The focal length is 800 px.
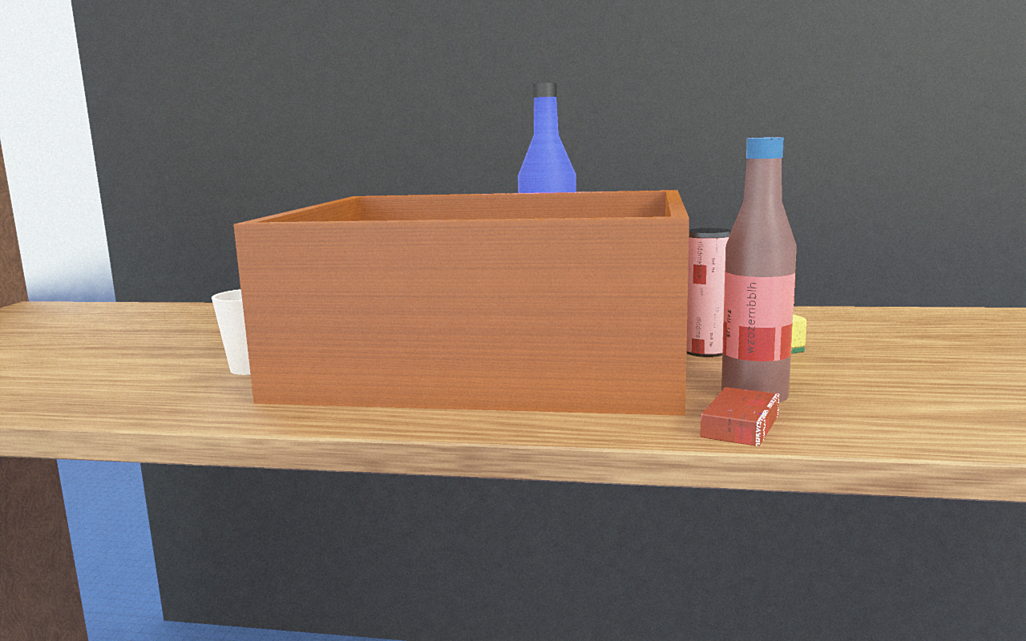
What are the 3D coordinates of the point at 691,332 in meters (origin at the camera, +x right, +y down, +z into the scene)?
(0.192, 0.012, 0.857)

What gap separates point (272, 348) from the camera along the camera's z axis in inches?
29.09

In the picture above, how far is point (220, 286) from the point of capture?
149.8 cm

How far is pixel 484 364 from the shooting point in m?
0.708

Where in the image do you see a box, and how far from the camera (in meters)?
(740, 416), 0.626 meters

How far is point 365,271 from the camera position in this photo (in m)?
0.706

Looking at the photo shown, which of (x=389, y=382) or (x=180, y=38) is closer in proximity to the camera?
(x=389, y=382)

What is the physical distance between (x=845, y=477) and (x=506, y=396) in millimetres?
284

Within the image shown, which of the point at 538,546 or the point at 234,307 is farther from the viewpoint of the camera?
the point at 538,546

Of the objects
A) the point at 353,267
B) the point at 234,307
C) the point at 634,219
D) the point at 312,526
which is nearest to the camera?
the point at 634,219

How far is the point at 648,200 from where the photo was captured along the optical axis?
36.66 inches

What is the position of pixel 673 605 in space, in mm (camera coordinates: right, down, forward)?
(300, 533, 1491)

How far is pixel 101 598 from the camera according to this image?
179.8 cm

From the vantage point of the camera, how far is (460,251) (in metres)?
0.687

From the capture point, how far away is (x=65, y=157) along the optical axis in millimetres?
4896

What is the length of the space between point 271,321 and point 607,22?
31.94 inches

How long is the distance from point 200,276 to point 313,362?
2.866 ft

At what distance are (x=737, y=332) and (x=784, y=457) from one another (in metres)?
0.141
